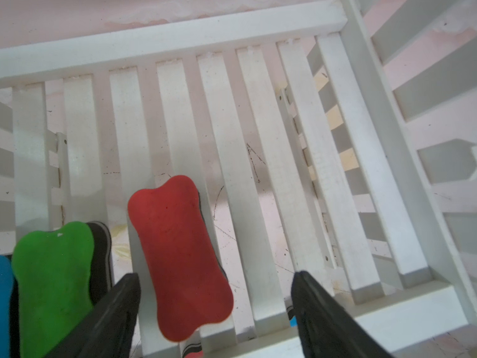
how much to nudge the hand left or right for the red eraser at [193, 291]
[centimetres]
Left 1.1 cm
